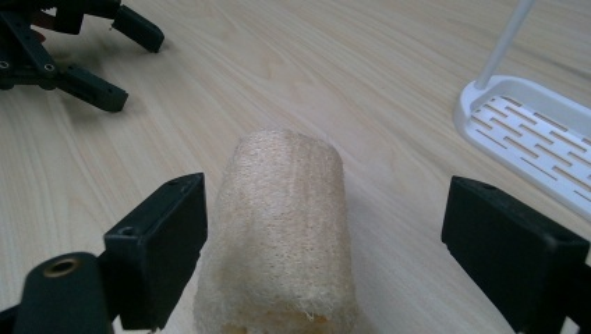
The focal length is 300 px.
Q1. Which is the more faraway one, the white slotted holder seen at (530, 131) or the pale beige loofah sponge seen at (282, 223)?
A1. My answer is the white slotted holder.

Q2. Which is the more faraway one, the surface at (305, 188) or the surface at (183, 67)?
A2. My answer is the surface at (183, 67).

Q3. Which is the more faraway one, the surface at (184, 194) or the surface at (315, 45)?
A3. My answer is the surface at (315, 45).

